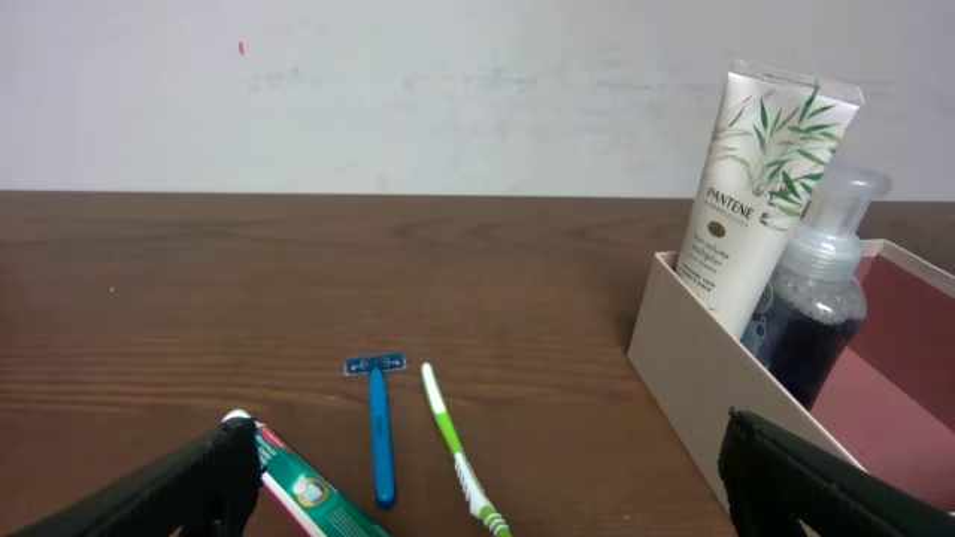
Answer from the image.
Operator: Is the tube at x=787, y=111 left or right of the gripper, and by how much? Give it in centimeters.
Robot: 15.0 centimeters to the right
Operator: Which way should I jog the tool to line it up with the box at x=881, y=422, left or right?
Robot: right
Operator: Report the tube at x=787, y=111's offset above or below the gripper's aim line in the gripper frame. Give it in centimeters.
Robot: 3.9 centimeters up
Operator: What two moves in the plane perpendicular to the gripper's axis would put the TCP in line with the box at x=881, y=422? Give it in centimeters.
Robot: 26.9 centimeters to the right / 16.2 centimeters down
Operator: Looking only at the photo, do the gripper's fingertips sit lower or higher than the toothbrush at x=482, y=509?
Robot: higher
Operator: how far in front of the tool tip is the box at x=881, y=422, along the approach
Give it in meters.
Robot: around 0.174 meters
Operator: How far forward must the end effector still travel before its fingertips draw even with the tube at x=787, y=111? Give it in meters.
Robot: around 0.174 meters
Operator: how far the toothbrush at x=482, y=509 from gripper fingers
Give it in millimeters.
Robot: around 176 millimeters
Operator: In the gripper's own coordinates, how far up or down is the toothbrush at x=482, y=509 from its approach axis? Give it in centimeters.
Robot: 14.7 centimeters down
